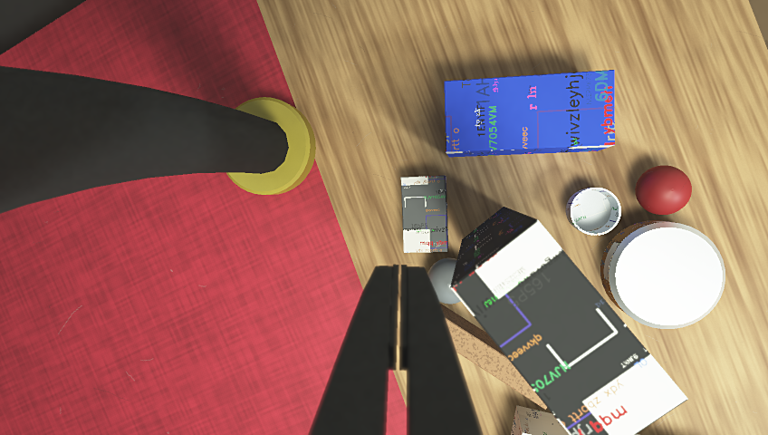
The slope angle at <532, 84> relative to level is 0 degrees.
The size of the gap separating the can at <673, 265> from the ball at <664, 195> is 0.5 centimeters.
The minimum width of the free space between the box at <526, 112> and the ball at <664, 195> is 3.7 centimeters.
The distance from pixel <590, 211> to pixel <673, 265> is 7.6 centimeters.
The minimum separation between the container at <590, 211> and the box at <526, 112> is 3.1 centimeters.
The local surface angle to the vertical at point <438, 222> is 90 degrees.
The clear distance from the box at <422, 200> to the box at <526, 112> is 1.7 centimeters.
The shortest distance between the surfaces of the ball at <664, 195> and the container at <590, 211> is 1.5 centimeters.
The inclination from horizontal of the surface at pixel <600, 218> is 0 degrees.
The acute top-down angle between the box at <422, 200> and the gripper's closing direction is 87 degrees.
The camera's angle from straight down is 10 degrees.
